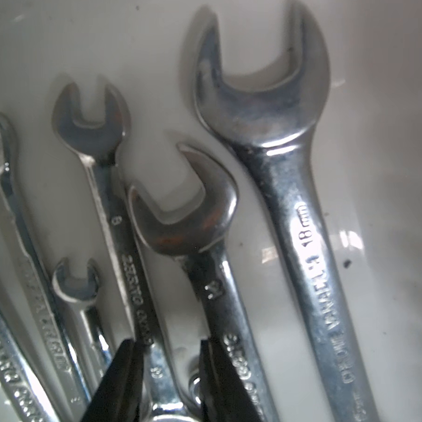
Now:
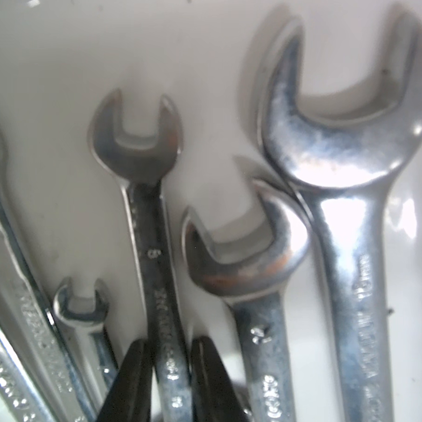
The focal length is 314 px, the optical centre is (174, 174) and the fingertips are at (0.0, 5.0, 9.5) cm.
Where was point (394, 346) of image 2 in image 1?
[351, 295]
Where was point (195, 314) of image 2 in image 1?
[161, 283]
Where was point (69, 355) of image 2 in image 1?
[66, 332]
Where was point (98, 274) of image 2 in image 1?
[90, 255]
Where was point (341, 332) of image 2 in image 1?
[299, 285]
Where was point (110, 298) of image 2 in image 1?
[100, 279]
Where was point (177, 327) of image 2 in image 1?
[146, 293]
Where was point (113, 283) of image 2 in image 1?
[102, 263]
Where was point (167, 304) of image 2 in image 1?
[134, 269]
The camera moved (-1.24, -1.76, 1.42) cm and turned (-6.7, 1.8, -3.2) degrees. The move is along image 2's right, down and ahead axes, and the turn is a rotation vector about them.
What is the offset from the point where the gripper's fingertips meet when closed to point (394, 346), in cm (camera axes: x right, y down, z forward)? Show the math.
Same point in image 1: (351, 295)
Lens distortion: small
Corrected for the turn = (351, 295) rotated by (6.7, -1.8, 3.2) degrees = (326, 262)
Disparity in y = 262 - 346 = -84 px
Pixels from centre = 262 - 174 = 88 px
Depth = (focal length * move down - pixels from centre * move ahead) / disparity = (314 * (-1.76) - 88 * 1.42) / (-84) = (-552.64 - 124.96) / (-84) = -677.6 / (-84) = 8.1 cm
Right of the camera ~ 5.7 cm
Down from the camera ~ 4.1 cm
Offset = (right, down, depth) - fingertips = (5.7, 4.1, 8.1) - (0.0, 5.0, 9.5) = (5.7, -0.9, -1.4) cm
Between the fingers? no
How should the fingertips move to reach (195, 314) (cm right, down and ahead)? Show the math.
Same point in image 1: (161, 283)
Lens distortion: small
Corrected for the turn = (161, 283) rotated by (6.7, -1.8, 3.2) degrees = (147, 242)
Disparity in y = 242 - 314 = -72 px
Pixels from centre = 242 - 174 = 68 px
Depth = (focal length * move down - pixels from centre * move ahead) / disparity = (314 * (-1.76) - 68 * 1.42) / (-72) = (-552.64 - 96.56) / (-72) = -649.2 / (-72) = 9.0 cm
Right of the camera ~ 0.6 cm
Down from the camera ~ 3.8 cm
Offset = (right, down, depth) - fingertips = (0.6, 3.8, 9.0) - (0.0, 5.0, 9.5) = (0.6, -1.2, -0.5) cm
Between the fingers? maybe
